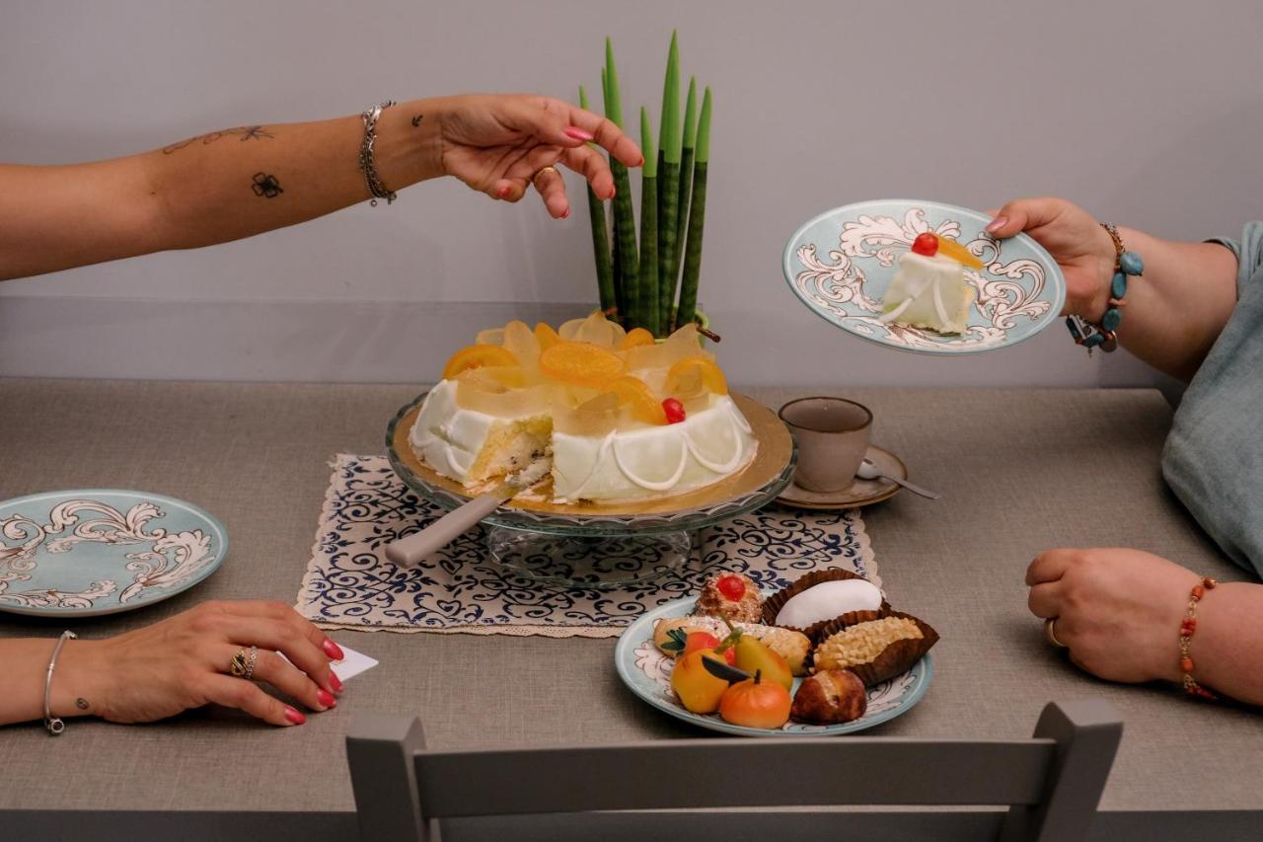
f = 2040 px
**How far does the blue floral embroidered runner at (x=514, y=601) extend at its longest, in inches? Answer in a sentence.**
In real life, the blue floral embroidered runner at (x=514, y=601) is about 16.4 in long.

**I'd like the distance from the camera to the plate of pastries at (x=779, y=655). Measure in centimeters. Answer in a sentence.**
The plate of pastries at (x=779, y=655) sits 133.8 cm from the camera.

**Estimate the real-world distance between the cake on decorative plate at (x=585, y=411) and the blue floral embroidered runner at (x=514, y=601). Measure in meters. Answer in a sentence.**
Measured point to point, the cake on decorative plate at (x=585, y=411) and the blue floral embroidered runner at (x=514, y=601) are 0.148 m apart.

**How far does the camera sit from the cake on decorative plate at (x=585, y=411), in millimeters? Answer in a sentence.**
From where the picture was taken, the cake on decorative plate at (x=585, y=411) is about 1427 mm away.

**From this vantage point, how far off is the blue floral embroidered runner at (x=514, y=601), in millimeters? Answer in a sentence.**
The z-distance from the camera to the blue floral embroidered runner at (x=514, y=601) is 1457 mm.

